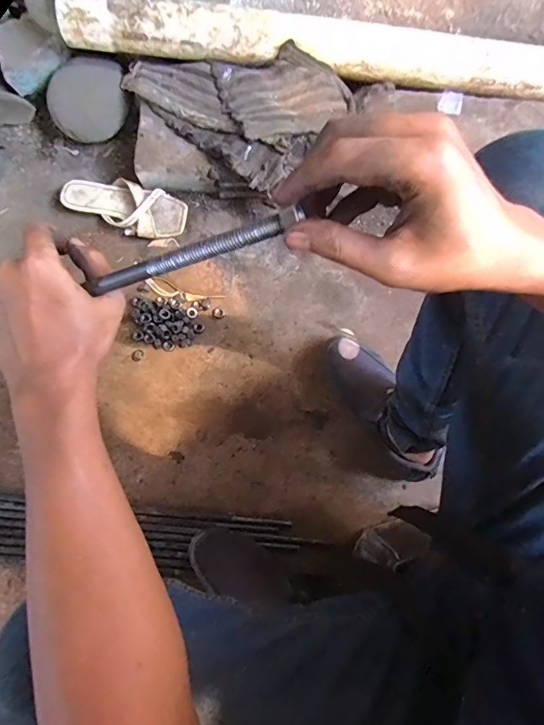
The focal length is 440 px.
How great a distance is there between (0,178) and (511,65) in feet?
3.21

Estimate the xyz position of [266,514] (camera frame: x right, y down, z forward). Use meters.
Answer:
(-0.009, 0.249, 0.717)

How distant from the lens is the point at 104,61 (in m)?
0.85

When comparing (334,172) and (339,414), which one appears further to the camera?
(339,414)

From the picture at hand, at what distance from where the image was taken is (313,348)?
781 mm

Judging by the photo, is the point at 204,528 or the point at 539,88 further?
the point at 539,88

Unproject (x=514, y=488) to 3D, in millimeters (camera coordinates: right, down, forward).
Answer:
(225, 116, 405)

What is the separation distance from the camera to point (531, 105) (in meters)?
0.80

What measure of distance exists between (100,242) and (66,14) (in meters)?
0.38

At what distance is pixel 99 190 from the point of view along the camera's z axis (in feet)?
2.72

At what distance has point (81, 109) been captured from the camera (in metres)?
0.84

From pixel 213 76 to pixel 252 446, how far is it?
673 millimetres

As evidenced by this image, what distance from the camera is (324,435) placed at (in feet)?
2.46

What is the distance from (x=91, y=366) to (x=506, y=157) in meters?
0.36

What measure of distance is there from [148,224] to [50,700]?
2.422 feet

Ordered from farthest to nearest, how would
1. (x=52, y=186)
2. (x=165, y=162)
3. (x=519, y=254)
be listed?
(x=52, y=186), (x=165, y=162), (x=519, y=254)

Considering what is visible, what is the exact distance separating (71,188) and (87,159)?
0.298 feet

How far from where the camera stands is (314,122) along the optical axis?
77.5 cm

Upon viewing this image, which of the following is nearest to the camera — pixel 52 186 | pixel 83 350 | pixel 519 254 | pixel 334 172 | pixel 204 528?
pixel 334 172

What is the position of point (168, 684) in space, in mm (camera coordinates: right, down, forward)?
(-56, 174, 236)

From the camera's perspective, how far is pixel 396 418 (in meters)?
0.62

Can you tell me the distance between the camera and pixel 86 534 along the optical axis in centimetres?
25.7

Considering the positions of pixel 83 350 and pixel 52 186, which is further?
pixel 52 186
